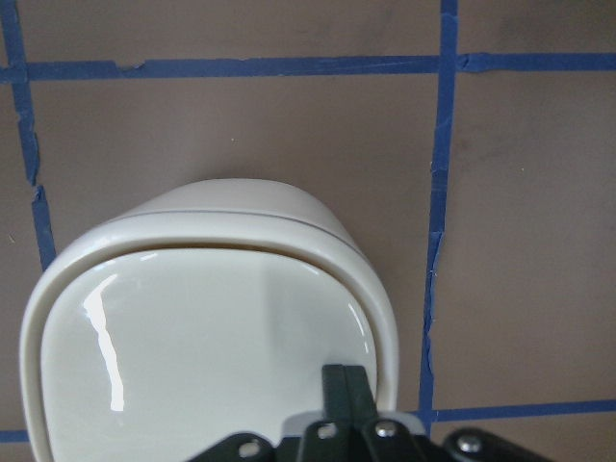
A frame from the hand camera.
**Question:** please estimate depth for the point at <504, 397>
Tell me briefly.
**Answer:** In camera coordinates, the point at <504, 397> has a depth of 0.320 metres.

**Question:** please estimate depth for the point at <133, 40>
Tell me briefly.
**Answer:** In camera coordinates, the point at <133, 40> has a depth of 0.247 metres.

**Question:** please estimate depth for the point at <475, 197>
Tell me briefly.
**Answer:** In camera coordinates, the point at <475, 197> has a depth of 0.281 metres.

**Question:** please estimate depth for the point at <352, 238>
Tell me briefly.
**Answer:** In camera coordinates, the point at <352, 238> has a depth of 0.283 metres.

